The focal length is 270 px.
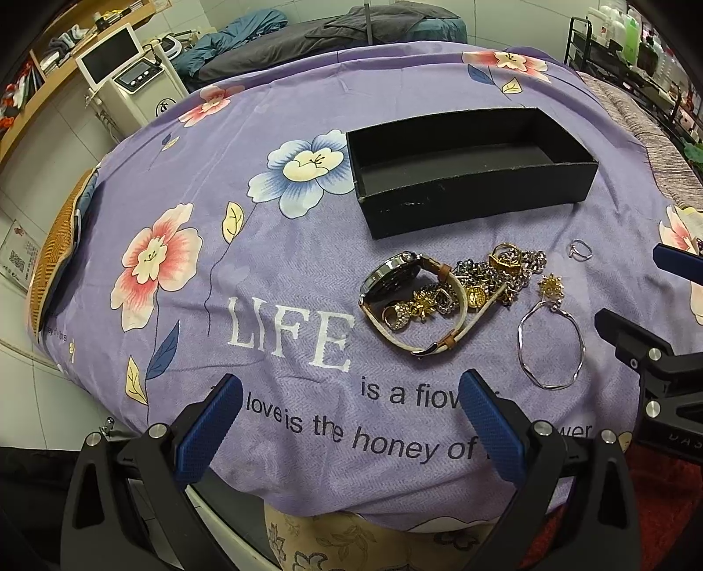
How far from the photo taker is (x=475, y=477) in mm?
112

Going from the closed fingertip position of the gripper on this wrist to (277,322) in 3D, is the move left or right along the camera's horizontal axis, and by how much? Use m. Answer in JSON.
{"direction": "left", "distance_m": 0.048}

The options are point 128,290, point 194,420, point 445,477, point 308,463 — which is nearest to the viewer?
point 194,420

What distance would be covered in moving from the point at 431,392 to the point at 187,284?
0.717ft

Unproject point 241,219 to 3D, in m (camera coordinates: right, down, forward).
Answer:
(-0.106, -0.075, 0.238)

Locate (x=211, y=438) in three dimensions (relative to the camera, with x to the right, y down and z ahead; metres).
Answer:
(-0.050, 0.051, 0.078)

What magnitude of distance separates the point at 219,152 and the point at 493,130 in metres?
0.35

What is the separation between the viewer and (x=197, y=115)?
1.407ft

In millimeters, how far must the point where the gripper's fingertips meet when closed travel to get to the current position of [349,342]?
34

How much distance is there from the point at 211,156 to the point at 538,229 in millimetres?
410

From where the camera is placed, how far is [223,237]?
23.1cm

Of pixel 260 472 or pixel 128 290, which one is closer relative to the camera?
pixel 260 472

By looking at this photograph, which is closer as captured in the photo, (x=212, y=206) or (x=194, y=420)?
(x=194, y=420)

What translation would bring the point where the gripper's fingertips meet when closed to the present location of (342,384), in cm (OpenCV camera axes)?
(-0.4, 1.6, 2.0)

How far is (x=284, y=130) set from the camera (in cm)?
30.3

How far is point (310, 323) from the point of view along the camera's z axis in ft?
0.56

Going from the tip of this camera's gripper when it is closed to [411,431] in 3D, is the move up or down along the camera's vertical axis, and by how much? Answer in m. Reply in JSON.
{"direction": "down", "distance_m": 0.040}

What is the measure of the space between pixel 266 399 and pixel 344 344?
65 mm

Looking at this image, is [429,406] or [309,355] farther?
[309,355]

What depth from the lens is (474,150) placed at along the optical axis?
20.9 cm

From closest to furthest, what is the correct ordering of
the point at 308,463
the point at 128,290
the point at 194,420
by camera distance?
1. the point at 194,420
2. the point at 308,463
3. the point at 128,290

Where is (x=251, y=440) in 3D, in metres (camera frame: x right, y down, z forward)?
(-0.067, 0.097, 0.155)

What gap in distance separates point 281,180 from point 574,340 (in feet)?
0.95

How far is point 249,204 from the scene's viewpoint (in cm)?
24.7

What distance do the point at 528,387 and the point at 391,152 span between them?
21.6cm

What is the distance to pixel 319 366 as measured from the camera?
0.512ft

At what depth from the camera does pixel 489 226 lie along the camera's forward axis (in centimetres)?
17.4
